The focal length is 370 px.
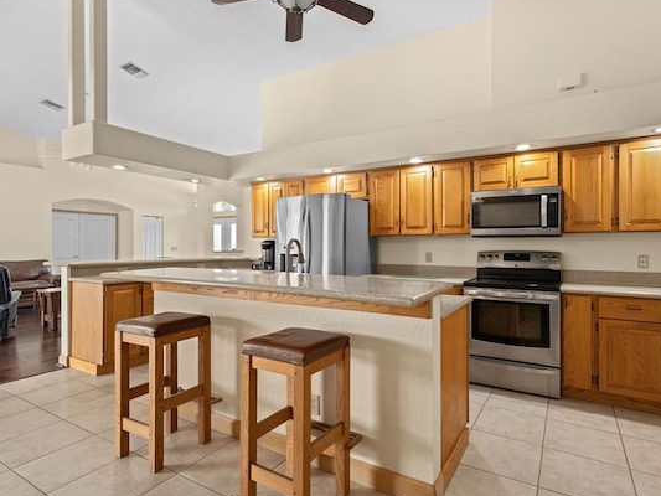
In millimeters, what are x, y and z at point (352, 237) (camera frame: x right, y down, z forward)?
(249, -114, 3986)

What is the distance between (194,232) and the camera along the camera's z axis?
10.6 meters

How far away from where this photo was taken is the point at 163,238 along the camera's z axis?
10414mm

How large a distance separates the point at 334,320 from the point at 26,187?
8.65 metres

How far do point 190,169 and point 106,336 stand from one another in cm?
184

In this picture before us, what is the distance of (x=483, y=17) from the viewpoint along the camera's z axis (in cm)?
360

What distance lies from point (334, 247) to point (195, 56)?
2744 mm

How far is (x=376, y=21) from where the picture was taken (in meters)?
3.54

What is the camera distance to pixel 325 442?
1.68 metres

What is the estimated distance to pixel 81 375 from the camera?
363 cm

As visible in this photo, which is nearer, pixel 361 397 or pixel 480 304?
pixel 361 397

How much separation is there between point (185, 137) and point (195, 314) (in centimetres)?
541

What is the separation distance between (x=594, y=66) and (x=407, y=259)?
2462 millimetres

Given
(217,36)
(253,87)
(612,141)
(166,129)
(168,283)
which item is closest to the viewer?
(168,283)

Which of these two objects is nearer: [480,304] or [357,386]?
[357,386]

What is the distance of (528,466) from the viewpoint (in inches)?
78.0

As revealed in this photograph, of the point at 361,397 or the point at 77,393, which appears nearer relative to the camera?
the point at 361,397

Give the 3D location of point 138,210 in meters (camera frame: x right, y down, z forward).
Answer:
(-4.78, -0.95, 9.69)

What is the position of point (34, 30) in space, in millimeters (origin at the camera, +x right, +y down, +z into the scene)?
(-3334, -2463, 4457)

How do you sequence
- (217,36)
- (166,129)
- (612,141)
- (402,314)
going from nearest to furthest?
(402,314) → (612,141) → (217,36) → (166,129)

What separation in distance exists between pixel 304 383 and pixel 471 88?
11.3 feet

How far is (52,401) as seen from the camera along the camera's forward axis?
3.03 m

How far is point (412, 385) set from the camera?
1753 mm
